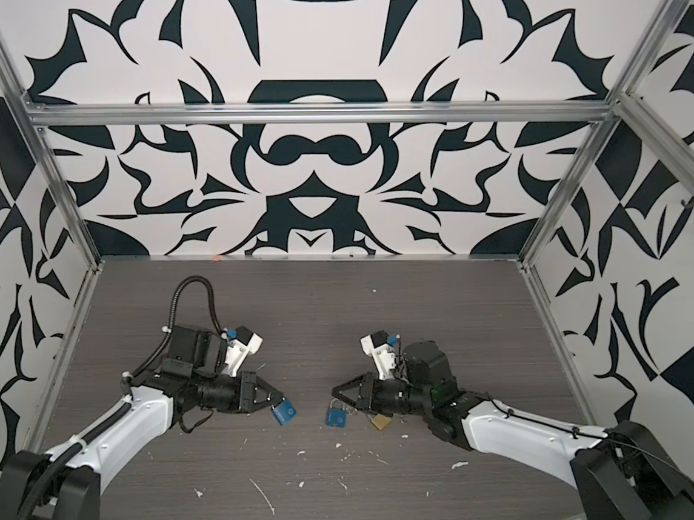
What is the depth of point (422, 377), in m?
0.71
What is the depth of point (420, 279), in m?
1.24
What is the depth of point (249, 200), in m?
1.15
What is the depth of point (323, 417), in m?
0.95
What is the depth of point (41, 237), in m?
1.04
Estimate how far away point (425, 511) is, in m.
0.84
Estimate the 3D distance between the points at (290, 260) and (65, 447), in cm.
89.3
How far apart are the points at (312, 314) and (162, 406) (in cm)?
58.0
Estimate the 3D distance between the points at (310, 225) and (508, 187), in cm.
49.9
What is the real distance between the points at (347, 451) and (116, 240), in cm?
81.0
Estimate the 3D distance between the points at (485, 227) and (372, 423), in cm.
63.3
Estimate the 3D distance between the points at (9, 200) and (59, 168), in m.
0.17
